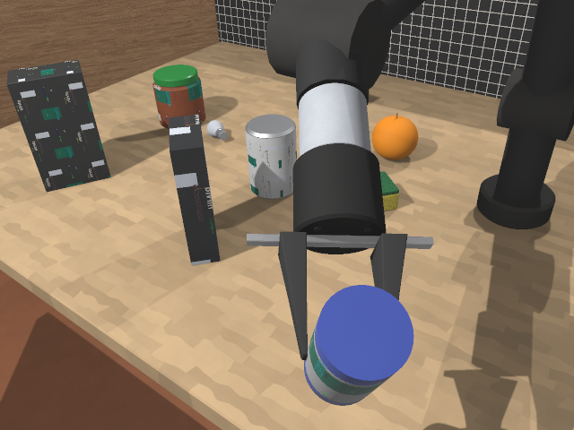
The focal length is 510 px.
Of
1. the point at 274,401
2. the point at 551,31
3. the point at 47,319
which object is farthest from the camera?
the point at 47,319

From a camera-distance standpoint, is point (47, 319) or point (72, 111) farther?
point (47, 319)

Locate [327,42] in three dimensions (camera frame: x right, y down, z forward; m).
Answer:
(0.032, -0.137, 0.407)

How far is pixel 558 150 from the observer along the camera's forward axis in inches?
34.34

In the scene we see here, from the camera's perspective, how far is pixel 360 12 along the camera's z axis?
1.300 feet

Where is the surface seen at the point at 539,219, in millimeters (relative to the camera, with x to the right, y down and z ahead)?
(338, 7, 688)

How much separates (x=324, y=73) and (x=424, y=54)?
2.612 feet

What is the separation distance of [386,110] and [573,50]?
0.47 meters

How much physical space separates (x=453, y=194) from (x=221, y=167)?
37.6cm

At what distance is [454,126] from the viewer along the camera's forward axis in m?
0.96

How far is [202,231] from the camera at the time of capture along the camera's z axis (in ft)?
2.08

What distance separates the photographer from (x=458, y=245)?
676 mm

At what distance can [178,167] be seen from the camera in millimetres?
579

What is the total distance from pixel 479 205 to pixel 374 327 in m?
0.53

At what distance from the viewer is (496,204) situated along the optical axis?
2.278 feet

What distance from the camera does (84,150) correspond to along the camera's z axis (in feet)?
2.66

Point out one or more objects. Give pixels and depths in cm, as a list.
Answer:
- bottle [357,344]: 25.8 cm
- box [58,124]: 77.3 cm
- can [271,155]: 73.3 cm

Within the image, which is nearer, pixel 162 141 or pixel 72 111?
pixel 72 111
